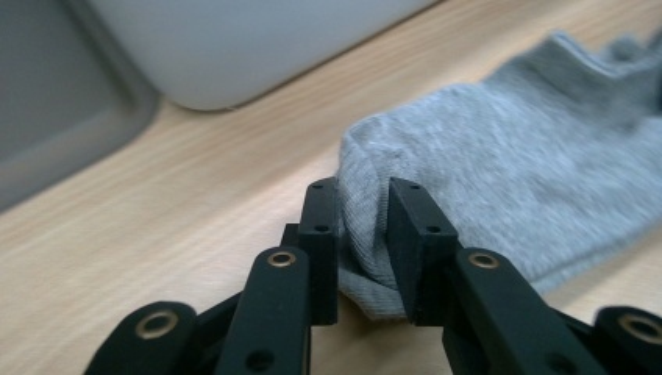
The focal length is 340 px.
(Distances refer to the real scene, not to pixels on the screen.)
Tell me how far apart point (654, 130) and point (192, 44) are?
16.0cm

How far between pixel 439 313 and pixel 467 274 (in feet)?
0.053

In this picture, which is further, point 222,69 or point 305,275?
point 222,69

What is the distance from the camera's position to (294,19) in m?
0.132

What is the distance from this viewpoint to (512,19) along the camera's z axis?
0.178 meters

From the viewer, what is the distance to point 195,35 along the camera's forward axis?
0.373ft

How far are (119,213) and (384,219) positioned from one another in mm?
96

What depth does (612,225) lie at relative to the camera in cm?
9.5

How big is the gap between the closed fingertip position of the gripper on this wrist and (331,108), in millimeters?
54

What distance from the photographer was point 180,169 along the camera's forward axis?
0.434ft

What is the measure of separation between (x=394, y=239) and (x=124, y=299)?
0.284 ft

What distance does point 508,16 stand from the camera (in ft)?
0.589

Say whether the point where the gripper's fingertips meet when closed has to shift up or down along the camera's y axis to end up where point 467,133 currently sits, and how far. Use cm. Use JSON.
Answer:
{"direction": "up", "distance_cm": 2.5}

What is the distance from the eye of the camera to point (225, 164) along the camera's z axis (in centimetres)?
13.3

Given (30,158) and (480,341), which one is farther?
(30,158)

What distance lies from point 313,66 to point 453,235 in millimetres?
116

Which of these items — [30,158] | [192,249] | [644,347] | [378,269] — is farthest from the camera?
[30,158]

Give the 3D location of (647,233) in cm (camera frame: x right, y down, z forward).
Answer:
(9.1, 1.3, 9.6)

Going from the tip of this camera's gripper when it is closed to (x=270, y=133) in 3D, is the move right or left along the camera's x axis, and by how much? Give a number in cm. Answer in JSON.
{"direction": "left", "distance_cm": 3.5}

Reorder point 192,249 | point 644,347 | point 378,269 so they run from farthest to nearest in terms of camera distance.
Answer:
point 192,249 > point 378,269 > point 644,347

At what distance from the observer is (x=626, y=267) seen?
0.323 ft

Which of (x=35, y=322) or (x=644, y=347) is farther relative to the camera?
(x=35, y=322)

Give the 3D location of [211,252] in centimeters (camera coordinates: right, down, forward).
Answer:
(-4.0, 2.2, 11.4)

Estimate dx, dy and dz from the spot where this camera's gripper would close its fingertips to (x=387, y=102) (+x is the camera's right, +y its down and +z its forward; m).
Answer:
(0.015, -0.044, 0.036)

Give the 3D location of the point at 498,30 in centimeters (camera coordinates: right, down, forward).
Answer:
(8.8, -8.1, 17.3)

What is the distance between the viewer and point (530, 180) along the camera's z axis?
10.3 cm

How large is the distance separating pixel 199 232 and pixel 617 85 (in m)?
0.150
